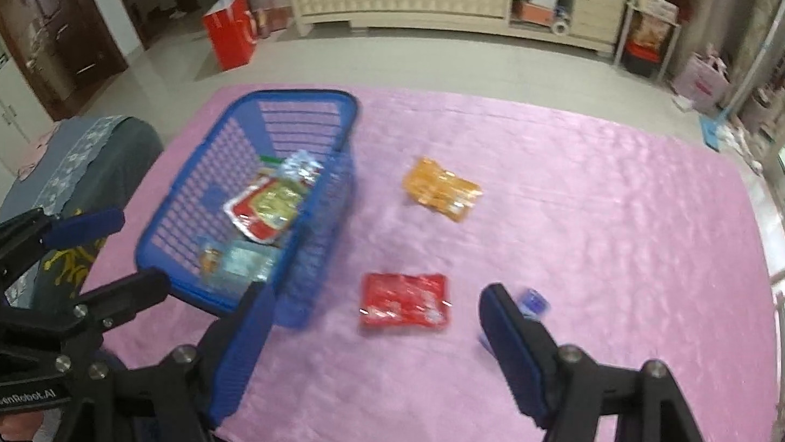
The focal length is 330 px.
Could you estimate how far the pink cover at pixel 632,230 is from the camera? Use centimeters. about 33.1 centimeters
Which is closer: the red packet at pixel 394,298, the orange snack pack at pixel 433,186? the red packet
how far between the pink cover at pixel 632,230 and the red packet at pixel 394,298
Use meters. about 0.316 meters
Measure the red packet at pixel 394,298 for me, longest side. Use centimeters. about 8.7 centimeters
